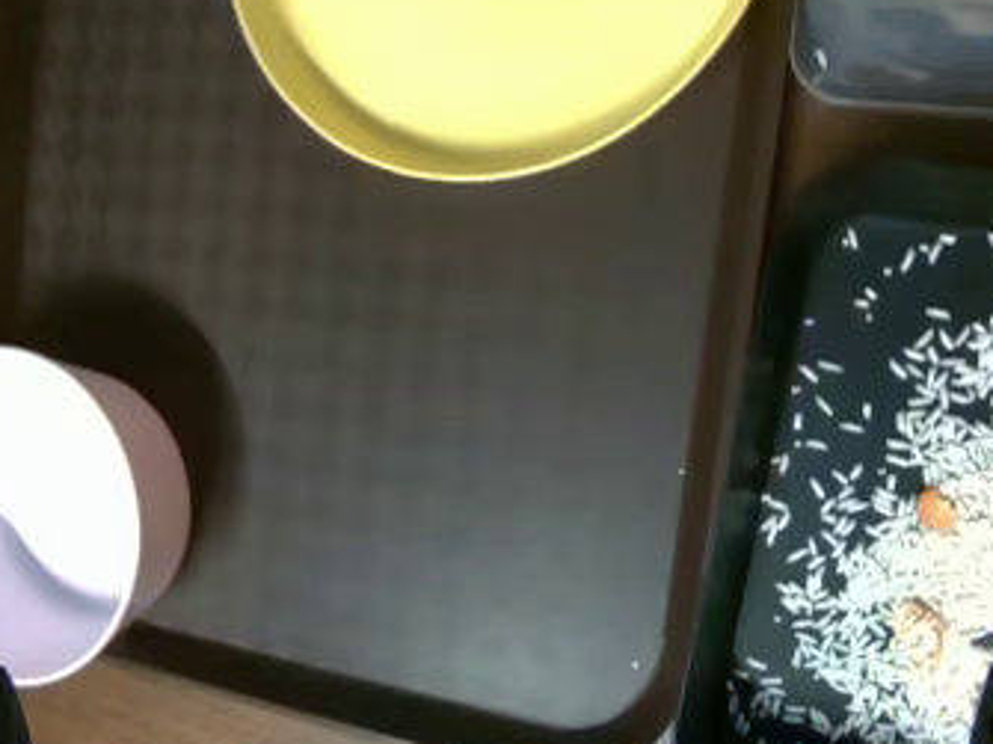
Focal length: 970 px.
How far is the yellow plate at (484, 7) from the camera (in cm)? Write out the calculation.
Real span ≈ 16.2 cm
Opposite edges: (241, 22), (733, 22)
Span in pixels = 733 - 241 = 492 px
Distance = focal length · real span / span in pixels = 970 · 16.2 / 492 = 31.9 cm
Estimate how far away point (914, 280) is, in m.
0.28
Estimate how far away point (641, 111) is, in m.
0.29
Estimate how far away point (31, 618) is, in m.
0.35
